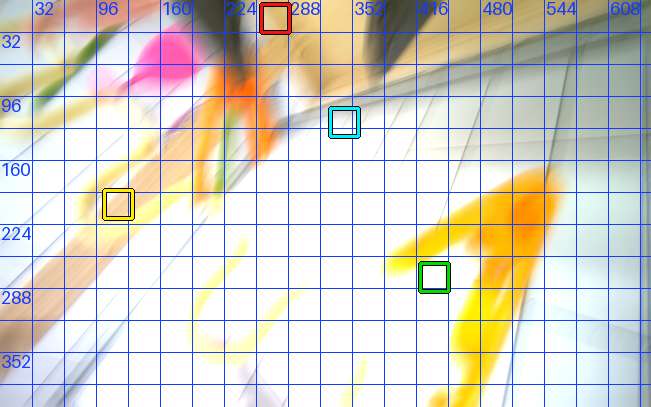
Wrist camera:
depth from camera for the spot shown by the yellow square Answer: 27.2 centimeters or so.
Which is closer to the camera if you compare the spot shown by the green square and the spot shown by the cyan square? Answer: The spot shown by the green square is closer.
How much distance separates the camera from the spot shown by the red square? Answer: Roughly 39.8 centimeters.
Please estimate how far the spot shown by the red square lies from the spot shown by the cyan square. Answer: It comes to 23.0 centimeters.
